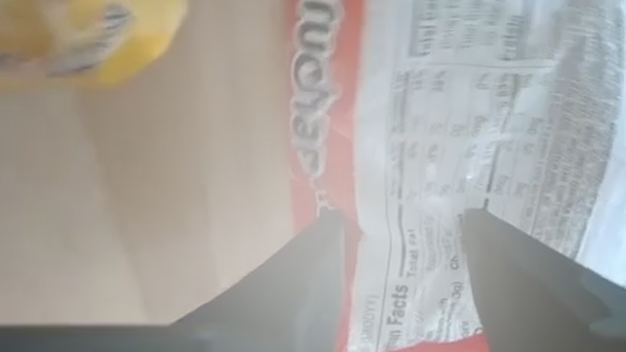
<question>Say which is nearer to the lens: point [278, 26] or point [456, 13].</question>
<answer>point [456, 13]</answer>
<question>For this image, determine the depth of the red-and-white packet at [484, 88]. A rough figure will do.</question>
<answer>approx. 0.09 metres</answer>
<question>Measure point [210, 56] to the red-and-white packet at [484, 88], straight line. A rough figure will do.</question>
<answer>approx. 0.06 metres</answer>
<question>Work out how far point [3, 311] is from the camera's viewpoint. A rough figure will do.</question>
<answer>approx. 0.10 metres</answer>
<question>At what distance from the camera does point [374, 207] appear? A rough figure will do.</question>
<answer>approx. 0.09 metres</answer>
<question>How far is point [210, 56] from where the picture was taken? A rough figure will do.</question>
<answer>approx. 0.10 metres</answer>
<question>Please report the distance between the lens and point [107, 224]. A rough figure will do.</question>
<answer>approx. 0.10 metres</answer>
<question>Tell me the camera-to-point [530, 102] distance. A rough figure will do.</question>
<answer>approx. 0.09 metres</answer>
